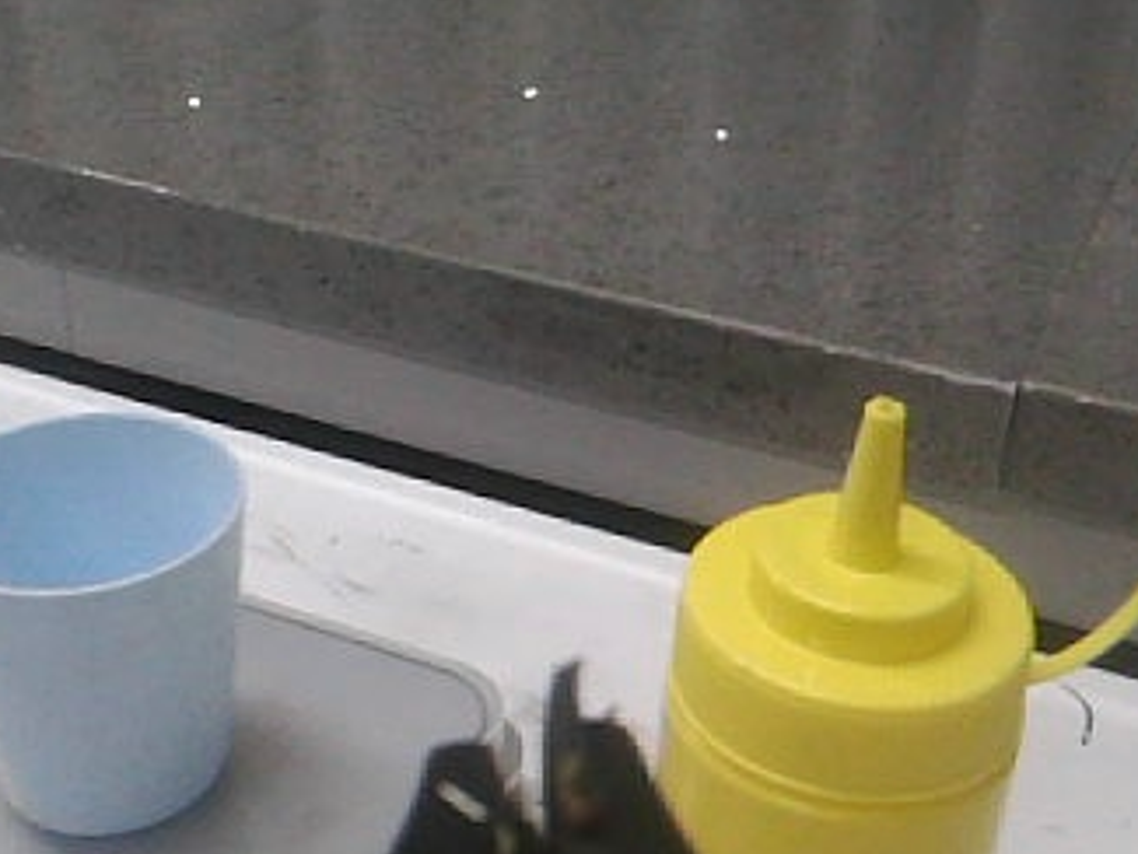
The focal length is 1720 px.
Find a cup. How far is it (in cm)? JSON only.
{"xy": [75, 540], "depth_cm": 42.9}
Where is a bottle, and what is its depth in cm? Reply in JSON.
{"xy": [852, 656], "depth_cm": 29.5}
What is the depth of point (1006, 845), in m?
0.481
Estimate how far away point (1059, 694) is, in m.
0.537
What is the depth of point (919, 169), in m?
0.655
